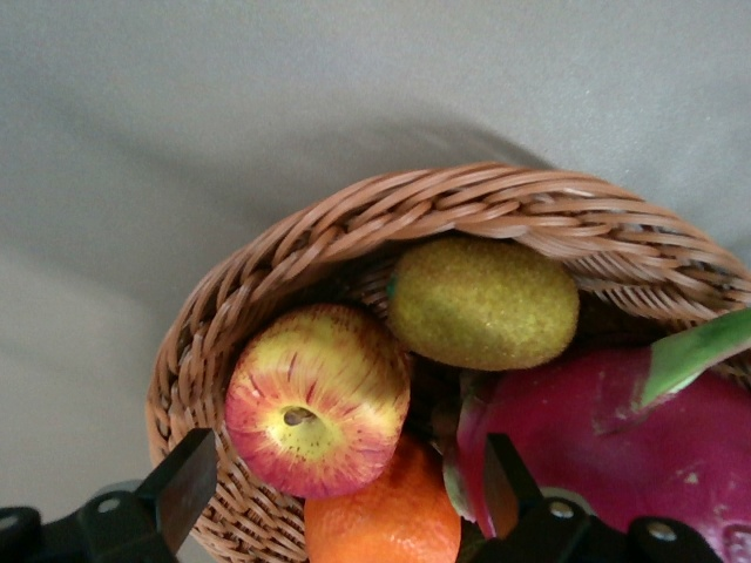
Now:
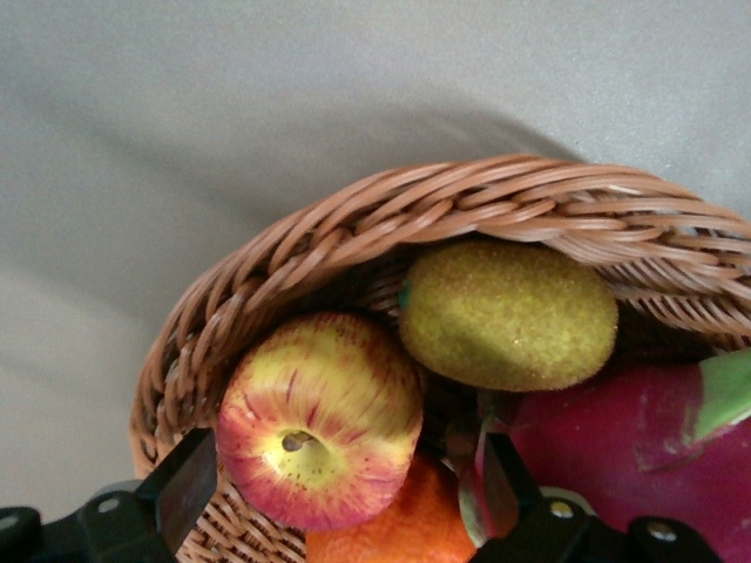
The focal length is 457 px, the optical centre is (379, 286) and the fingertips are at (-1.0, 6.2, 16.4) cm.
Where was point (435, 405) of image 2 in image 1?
[422, 391]
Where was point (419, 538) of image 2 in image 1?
[407, 507]
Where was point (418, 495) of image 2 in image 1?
[406, 470]
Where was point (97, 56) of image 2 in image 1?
[115, 74]
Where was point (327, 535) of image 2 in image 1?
[324, 505]
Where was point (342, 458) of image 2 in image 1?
[338, 431]
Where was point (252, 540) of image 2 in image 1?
[255, 516]
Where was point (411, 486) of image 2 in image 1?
[400, 462]
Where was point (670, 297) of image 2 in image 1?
[627, 287]
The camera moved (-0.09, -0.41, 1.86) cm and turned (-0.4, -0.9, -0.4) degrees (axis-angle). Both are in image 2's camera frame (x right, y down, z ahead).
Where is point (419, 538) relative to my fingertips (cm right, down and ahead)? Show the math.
In image 1: (407, 507)
Lens distortion: small
Corrected for the turn = (407, 507) rotated by (0.4, 0.9, 0.4) degrees = (413, 504)
Parallax in y = 504 − 538 = -34 px
Pixels from centre = 504 − 286 = 218 px
Depth = (focal length × move down − pixels from centre × move ahead) ÷ parallax = (457 × (-0.41) − 218 × 1.86) ÷ (-34) = (-187.37 − 405.48) ÷ (-34) = -592.85 ÷ (-34) = 17.4 cm
Right of the camera = (x − centre x) × depth ÷ focal length = (419 − 379) × 17.4 ÷ 457 = 1.5 cm
Down from the camera = (y − centre y) × depth ÷ focal length = (538 − 286) × 17.4 ÷ 457 = 9.6 cm
From the fingertips = (right, down, depth) − fingertips = (1.5, 9.6, 17.4) − (-1.0, 6.2, 16.4) = (2.5, 3.4, 1.0) cm
Would the fingertips close on that exact spot? no
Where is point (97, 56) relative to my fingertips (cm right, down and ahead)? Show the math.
In image 1: (115, 74)
Lens distortion: small
Corrected for the turn = (115, 74) rotated by (0.4, 0.9, 0.4) degrees = (125, 70)
Parallax in x = 125 − 97 = 28 px
Pixels from centre = 125 − 379 = -254 px
Depth = (focal length × move right − pixels from centre × move ahead) ÷ parallax = (457 × (-0.09) − (-254) × 1.86) ÷ 28 = (-41.13 − (-472.44)) ÷ 28 = 431.31 ÷ 28 = 15.4 cm
Right of the camera ≈ -9.6 cm
Down from the camera ≈ -7.9 cm
From the fingertips = (right, down, depth) − fingertips = (-9.6, -7.9, 15.4) − (-1.0, 6.2, 16.4) = (-8.6, -14.1, -1.0) cm
Would the fingertips close on that exact spot? no
